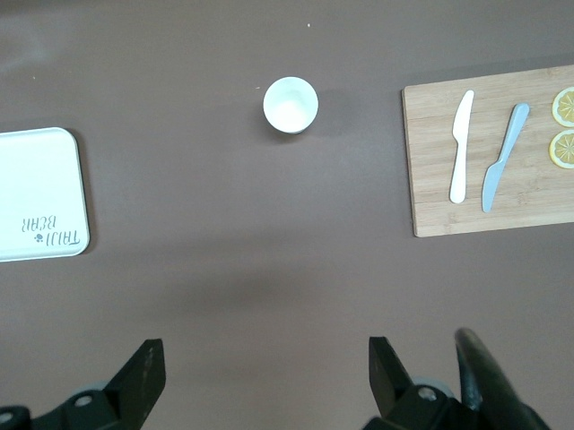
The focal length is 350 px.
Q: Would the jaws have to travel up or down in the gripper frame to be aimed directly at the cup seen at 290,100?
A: Move the gripper up.
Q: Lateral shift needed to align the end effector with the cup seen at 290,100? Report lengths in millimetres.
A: It comes to 16 millimetres to the right.
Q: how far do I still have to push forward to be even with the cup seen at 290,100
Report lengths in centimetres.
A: Roughly 39.8 centimetres.
